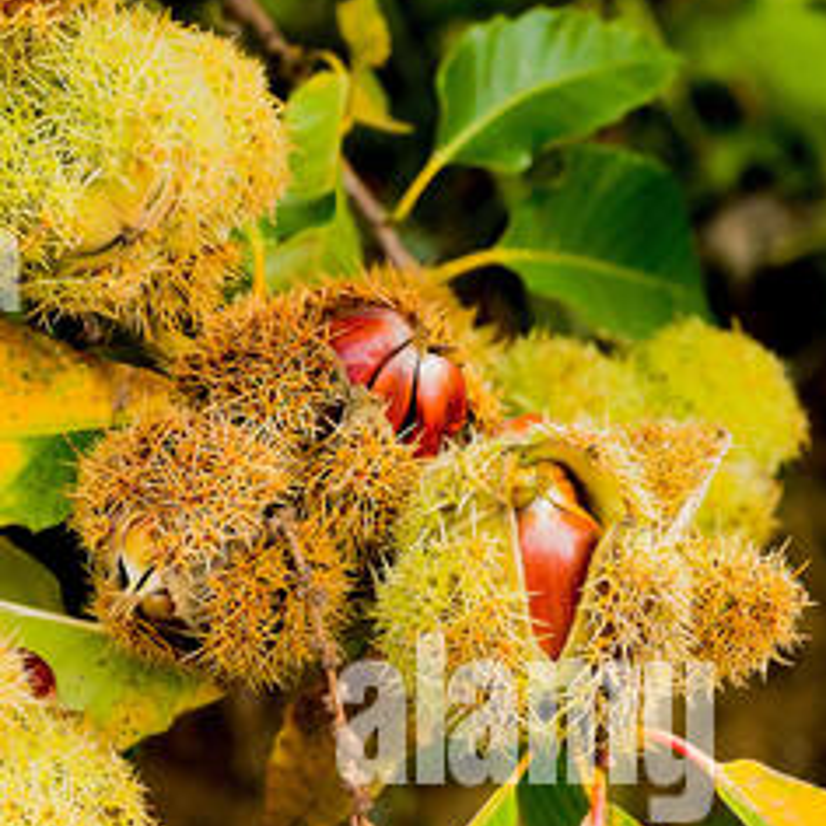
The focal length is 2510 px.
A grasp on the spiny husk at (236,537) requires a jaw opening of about 5.9 cm.
